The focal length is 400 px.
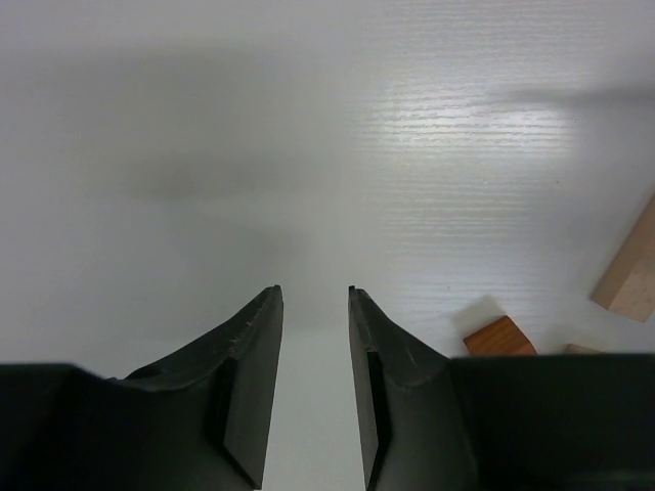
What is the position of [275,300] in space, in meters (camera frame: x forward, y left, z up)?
(0.136, 0.019, -0.018)

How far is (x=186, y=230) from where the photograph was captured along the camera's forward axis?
0.216 m

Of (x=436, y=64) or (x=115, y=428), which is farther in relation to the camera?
(x=436, y=64)

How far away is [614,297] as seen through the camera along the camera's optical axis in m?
0.213

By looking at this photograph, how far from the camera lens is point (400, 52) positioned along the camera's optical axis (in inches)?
7.46

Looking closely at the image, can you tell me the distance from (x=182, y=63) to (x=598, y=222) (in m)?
0.229

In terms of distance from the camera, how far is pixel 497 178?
0.207 m

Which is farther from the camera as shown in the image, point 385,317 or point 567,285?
point 567,285

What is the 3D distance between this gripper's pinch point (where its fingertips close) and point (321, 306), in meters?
0.082

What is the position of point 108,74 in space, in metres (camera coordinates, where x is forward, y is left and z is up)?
(0.193, 0.108, 0.083)

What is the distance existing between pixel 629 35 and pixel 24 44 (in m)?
0.286

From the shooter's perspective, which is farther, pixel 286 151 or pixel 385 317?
pixel 286 151

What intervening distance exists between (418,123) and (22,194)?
21.0 centimetres

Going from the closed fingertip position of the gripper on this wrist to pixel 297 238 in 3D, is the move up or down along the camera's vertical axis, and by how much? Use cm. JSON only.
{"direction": "up", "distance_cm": 2.2}

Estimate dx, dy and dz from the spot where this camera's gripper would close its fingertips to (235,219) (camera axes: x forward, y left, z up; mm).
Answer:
(65, 44, 33)

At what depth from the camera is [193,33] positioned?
0.187m

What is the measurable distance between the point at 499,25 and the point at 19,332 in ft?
1.017

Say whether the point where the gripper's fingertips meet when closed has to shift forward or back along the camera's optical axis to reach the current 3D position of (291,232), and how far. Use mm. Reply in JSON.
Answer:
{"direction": "forward", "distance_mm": 67}

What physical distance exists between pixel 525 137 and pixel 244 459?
0.630 feet

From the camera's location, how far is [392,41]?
188 mm

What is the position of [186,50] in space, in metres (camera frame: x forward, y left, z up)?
(0.189, 0.069, 0.093)

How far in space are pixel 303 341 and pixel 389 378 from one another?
0.180m

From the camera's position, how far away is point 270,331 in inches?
4.99

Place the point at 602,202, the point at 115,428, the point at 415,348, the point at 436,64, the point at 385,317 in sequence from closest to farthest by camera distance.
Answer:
the point at 115,428 < the point at 415,348 < the point at 385,317 < the point at 436,64 < the point at 602,202

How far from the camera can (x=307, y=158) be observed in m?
0.205

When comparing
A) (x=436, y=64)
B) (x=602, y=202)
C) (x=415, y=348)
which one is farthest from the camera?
(x=602, y=202)

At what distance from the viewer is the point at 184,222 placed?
215 mm
